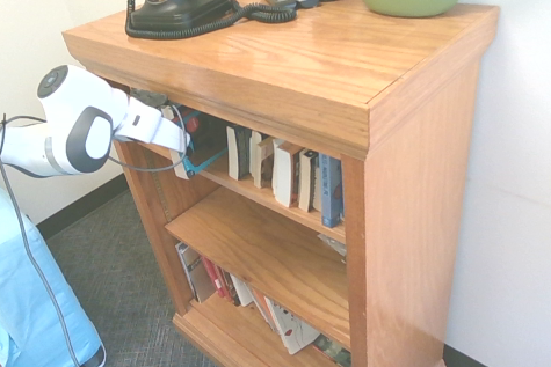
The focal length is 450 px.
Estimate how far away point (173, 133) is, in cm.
82.8
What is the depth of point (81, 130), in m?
0.71
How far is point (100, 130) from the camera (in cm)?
73.5
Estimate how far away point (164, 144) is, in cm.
81.9
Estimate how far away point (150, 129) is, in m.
0.80
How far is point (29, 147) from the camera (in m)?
0.75
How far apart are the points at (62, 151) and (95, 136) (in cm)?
5.6
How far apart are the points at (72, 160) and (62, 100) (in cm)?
9.6
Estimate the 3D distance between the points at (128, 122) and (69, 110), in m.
0.12
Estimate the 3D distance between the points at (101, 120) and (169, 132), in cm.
12.9
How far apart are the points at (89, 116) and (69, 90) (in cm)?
5.0
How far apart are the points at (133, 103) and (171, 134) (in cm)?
8.7
